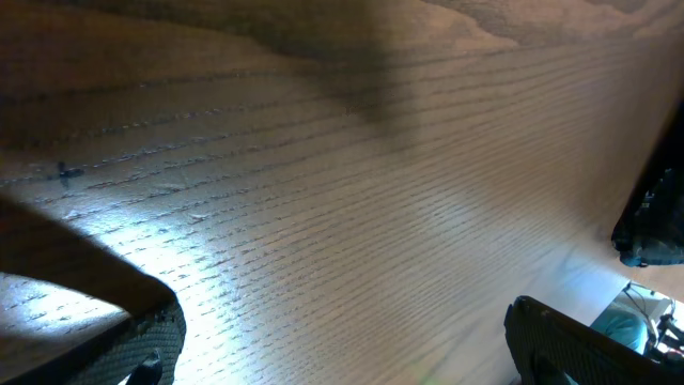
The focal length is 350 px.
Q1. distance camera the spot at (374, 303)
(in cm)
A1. 15.5 cm.

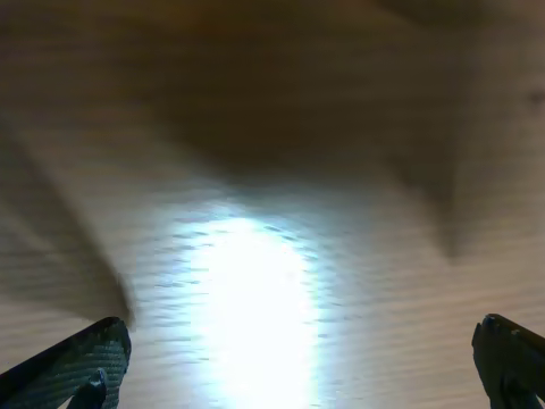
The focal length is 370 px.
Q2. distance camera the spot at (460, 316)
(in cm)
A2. 11.9 cm.

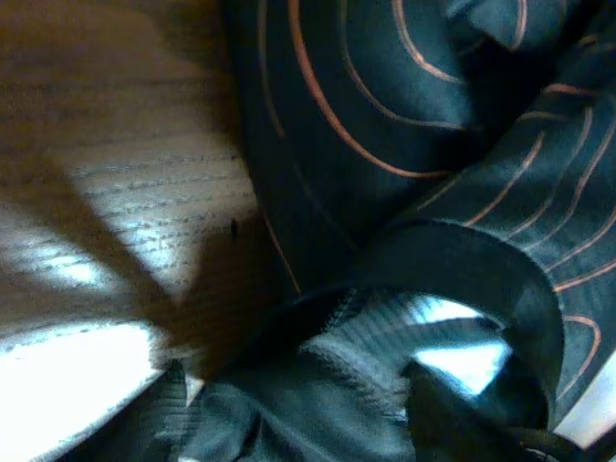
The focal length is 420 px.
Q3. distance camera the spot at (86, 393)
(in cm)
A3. 10.2 cm.

